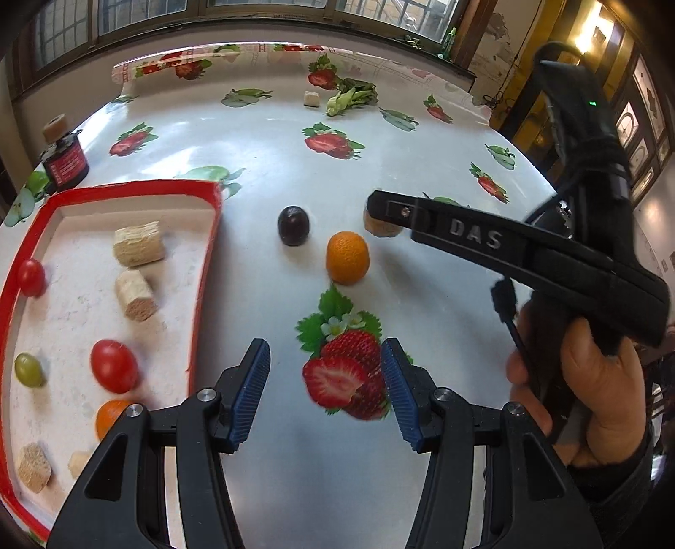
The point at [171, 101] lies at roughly 31.1 cm from the camera.
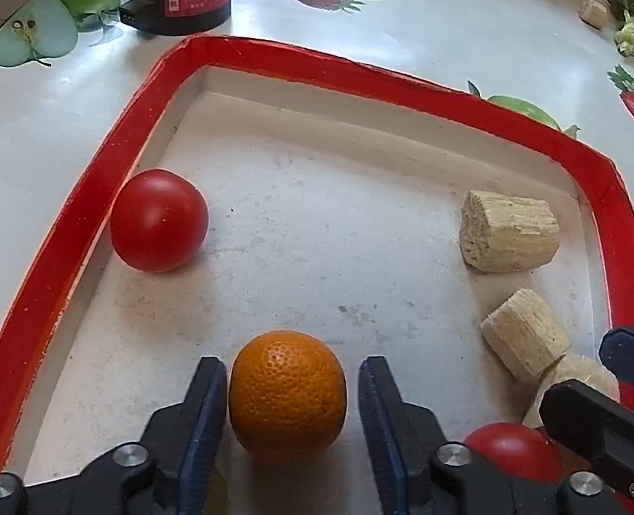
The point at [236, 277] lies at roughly 15.1 cm from the camera.
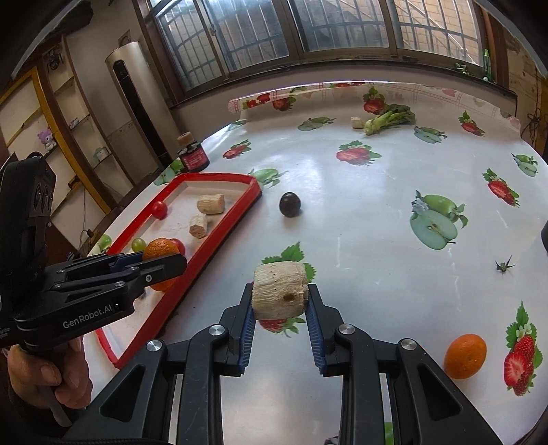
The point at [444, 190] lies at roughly 21.6 cm from the camera.
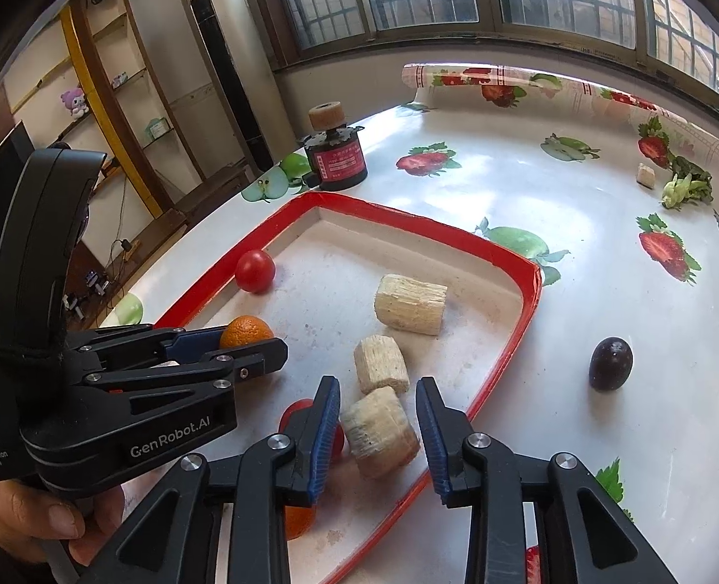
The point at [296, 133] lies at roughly 192.1 cm from the camera.
